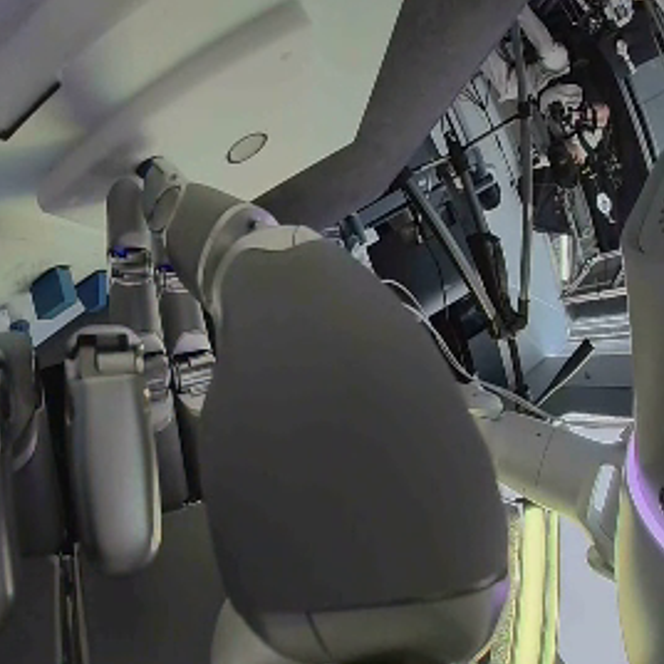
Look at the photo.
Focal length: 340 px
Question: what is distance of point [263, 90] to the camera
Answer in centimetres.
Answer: approximately 12.0 cm

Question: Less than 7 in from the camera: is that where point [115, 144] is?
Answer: yes

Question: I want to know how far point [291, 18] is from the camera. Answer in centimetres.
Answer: approximately 9.4 cm

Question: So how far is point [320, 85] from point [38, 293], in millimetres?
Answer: approximately 171 mm

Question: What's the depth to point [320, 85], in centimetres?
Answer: approximately 15.0 cm

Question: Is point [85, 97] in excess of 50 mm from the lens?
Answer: yes

